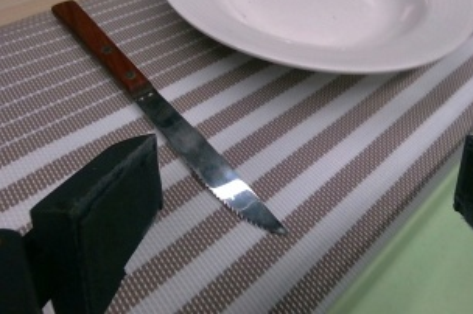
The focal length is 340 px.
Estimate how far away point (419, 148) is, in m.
0.18
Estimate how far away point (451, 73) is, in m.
0.22
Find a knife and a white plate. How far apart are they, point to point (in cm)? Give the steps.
Knife: pixel (209, 163), depth ≈ 16.1 cm
White plate: pixel (357, 6), depth ≈ 24.9 cm
Difference across the image ≈ 14.0 cm
Depth difference = 24.9 - 16.1 = 8.8 cm
Straight-line distance = √(difference across the image² + depth difference²) = √(14.0² + 8.8²) = 16.5 cm
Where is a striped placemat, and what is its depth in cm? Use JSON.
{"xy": [336, 142], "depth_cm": 17.8}
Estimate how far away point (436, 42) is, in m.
0.19
